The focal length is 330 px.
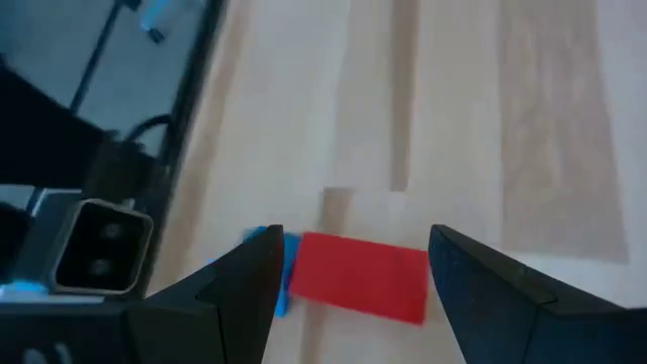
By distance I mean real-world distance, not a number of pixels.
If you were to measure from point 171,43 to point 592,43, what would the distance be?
0.283 meters

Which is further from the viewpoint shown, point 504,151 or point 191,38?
point 191,38

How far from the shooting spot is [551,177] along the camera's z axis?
152mm

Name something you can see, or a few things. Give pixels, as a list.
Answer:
- red block (363,278)
- blue block (289,250)

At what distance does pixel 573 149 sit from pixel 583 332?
0.137 m

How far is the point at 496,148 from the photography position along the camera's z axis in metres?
0.164

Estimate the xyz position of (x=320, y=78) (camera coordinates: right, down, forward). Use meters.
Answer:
(-0.004, -0.068, 0.209)

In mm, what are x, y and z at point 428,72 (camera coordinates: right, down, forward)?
(59, -66, 190)

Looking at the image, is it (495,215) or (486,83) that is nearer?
(495,215)

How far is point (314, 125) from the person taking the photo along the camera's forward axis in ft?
0.649

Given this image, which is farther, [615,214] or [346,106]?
[346,106]

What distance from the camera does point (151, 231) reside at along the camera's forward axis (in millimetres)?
198

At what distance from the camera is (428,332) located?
144 mm

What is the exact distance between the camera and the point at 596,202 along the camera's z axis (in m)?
0.144

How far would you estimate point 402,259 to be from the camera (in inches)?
5.40

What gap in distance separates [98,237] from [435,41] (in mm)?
219

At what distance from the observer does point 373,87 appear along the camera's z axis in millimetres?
196

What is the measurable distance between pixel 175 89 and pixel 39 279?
0.147 m
